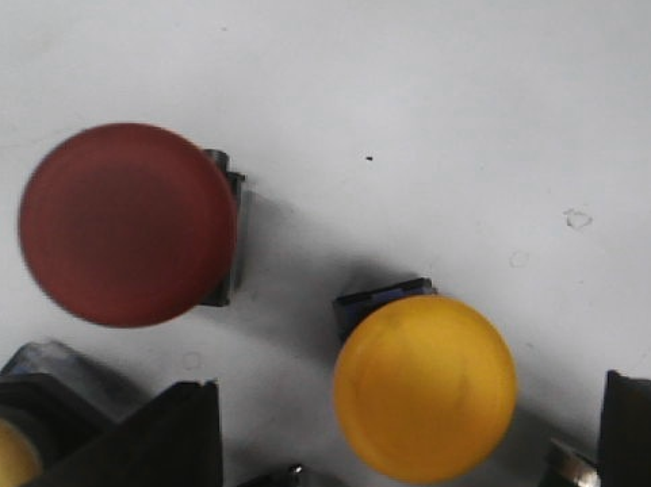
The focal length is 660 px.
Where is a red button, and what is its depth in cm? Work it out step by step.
Position in the image: (129, 213)
Endpoints: (127, 123), (127, 326)
Apparent size = 326 − 123 = 203 px
Actual size ≈ 3.8 cm
Distance = focal length × actual size / apparent size = 660 × 3.8 / 203 = 12.4 cm
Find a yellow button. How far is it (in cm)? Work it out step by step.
Position in the image: (427, 388)
Endpoints: (425, 296), (425, 482)
Apparent size = 482 − 296 = 186 px
Actual size ≈ 3.8 cm
Distance = focal length × actual size / apparent size = 660 × 3.8 / 186 = 13.5 cm
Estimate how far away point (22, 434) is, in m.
0.13
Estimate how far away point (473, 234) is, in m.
0.21
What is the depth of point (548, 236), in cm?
21.5
